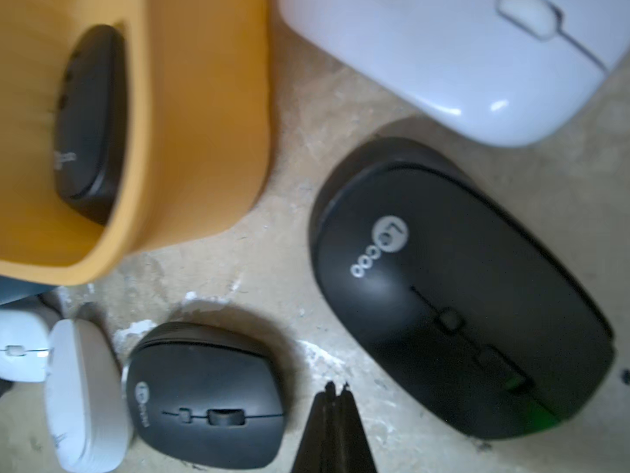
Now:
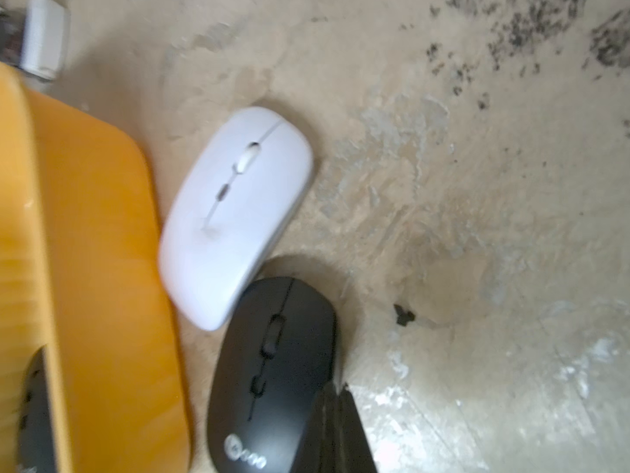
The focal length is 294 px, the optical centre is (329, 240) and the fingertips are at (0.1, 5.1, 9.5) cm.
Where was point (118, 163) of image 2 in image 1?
out of view
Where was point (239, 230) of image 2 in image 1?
out of view
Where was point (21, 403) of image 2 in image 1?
[58, 94]
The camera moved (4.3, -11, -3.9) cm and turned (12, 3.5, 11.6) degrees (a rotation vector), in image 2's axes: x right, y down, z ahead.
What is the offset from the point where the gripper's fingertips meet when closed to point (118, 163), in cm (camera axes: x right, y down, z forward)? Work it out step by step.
In image 1: out of view, so can't triangulate
Depth by eye ≈ 16.1 cm
Right of the camera ≈ -11.6 cm
Down from the camera ≈ -3.9 cm
Offset = (right, down, depth) − fingertips = (-11.6, -3.9, 16.1) − (0.1, 5.1, 9.5) = (-11.7, -9.0, 6.6) cm
If I closed now, would that point be between the fingertips? no
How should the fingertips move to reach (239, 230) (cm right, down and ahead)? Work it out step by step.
In image 1: out of view, so can't triangulate
Depth by eye ≈ 13.4 cm
Right of the camera = (x − centre x) × depth ÷ focal length = (239 − 329) × 13.4 ÷ 294 = -4.1 cm
Down from the camera = (y − centre y) × depth ÷ focal length = (230 − 240) × 13.4 ÷ 294 = -0.5 cm
Offset = (right, down, depth) − fingertips = (-4.1, -0.5, 13.4) − (0.1, 5.1, 9.5) = (-4.2, -5.6, 3.9) cm
If I closed now, would that point be between the fingertips? no
